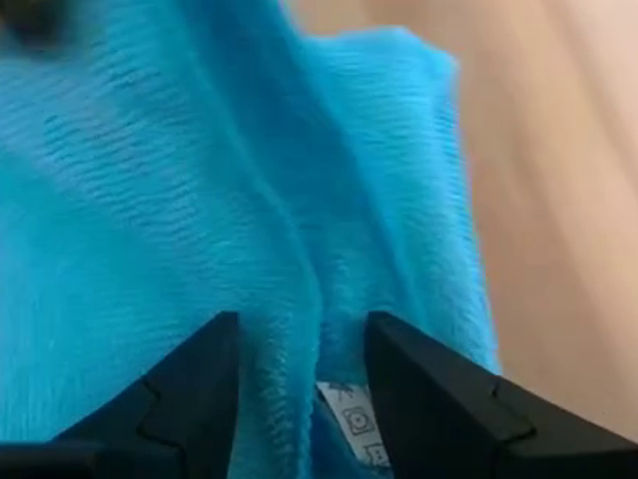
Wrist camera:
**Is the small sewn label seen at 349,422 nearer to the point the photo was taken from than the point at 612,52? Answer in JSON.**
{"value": true}

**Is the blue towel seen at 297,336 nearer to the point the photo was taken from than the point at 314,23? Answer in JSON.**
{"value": true}

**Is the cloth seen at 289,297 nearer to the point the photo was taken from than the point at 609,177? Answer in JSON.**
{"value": true}

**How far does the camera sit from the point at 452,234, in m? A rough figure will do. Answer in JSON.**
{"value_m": 0.12}

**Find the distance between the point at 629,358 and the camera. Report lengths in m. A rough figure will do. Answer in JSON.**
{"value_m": 0.13}

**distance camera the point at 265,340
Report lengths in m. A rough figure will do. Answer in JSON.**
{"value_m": 0.11}

